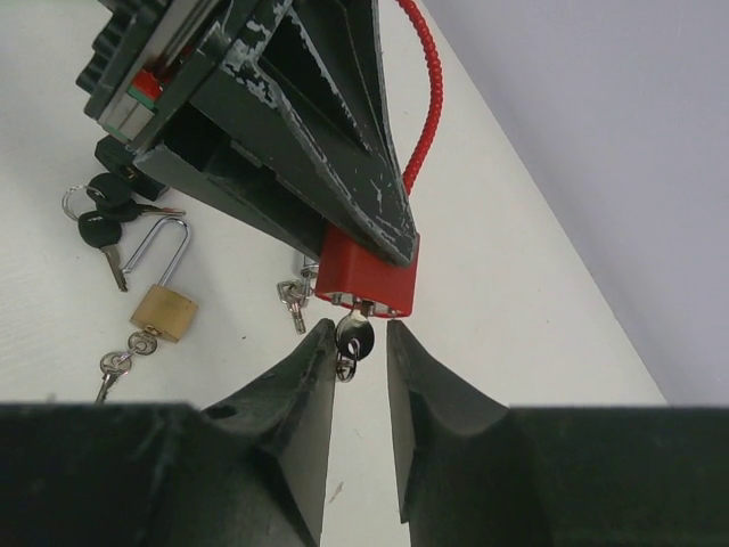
(1) Check whether the spot at (533,335) lies at a greater depth than the spot at (284,365).
Solution: Yes.
(2) Check whether the spot at (139,341) lies at a greater depth than the spot at (381,275).
Solution: Yes.
(3) Check whether the spot at (654,131) lies at a greater depth than the spot at (109,283).
Solution: Yes.
(4) Estimate the distance from the camera to the spot at (168,333). Report lengths in cm. Digits only.
Solution: 26.1
(5) Estimate, in the real 3D scene, the distance from the spot at (654,131) to the spot at (533,335). Report lengths in cm. Digits only.
Solution: 28.2
(6) Any idea how far the spot at (381,275) is from the spot at (168,333)? Report lengths in cm. Digits only.
Solution: 17.3
(7) What's the spatial distance between the spot at (109,283) and the spot at (139,341)? Report lengths in cm. Digits only.
Solution: 4.0
